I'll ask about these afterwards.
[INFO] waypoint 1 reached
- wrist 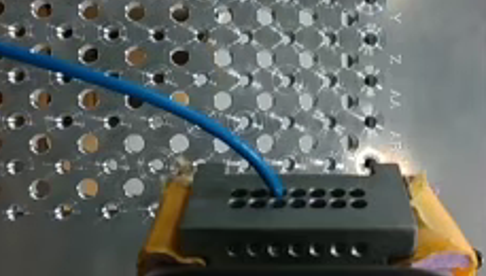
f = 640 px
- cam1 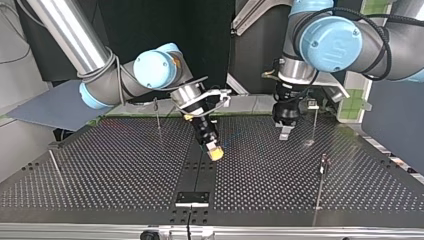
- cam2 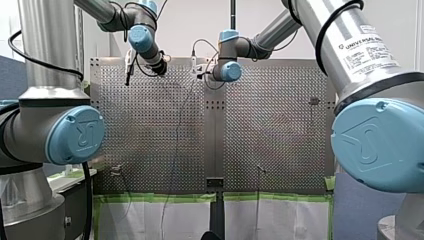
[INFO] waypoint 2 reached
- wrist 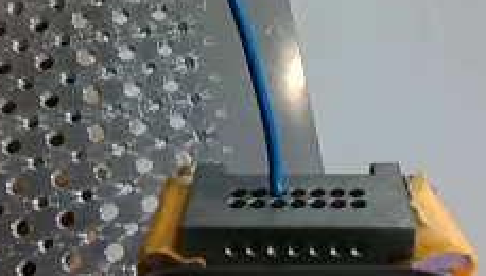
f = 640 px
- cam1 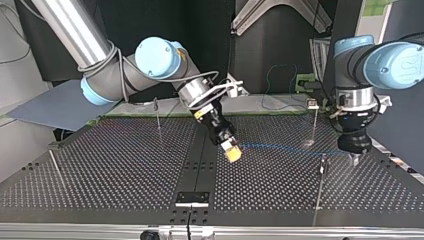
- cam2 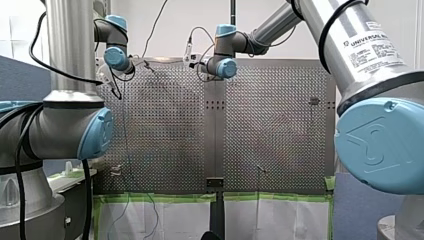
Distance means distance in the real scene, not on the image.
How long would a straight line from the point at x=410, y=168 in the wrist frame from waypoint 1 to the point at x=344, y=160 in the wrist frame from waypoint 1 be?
The distance is about 3.3 centimetres.
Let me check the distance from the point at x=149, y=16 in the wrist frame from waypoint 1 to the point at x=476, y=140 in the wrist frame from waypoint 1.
~16.7 centimetres
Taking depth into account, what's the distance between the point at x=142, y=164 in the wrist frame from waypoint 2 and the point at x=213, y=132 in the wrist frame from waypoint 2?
Around 3.9 centimetres, point to point.
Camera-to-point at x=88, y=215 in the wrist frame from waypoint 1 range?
Estimated at 29.2 centimetres.
